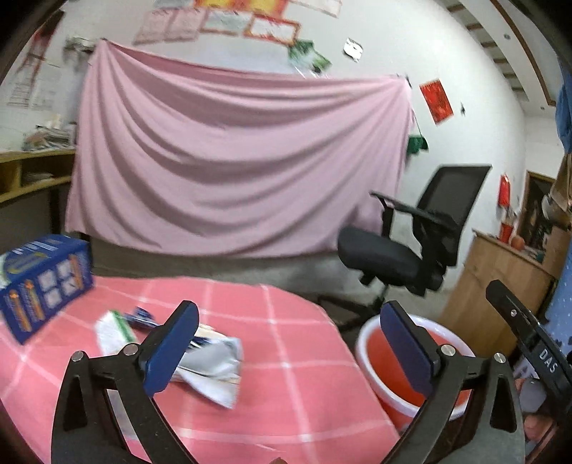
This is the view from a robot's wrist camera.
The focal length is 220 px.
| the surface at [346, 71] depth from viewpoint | 95.3cm |
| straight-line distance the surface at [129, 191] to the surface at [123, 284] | 79.6cm |
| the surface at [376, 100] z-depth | 101.4cm |
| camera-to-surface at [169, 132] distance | 81.8cm |
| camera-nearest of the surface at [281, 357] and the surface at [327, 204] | the surface at [281, 357] |
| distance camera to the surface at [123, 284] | 29.3cm |
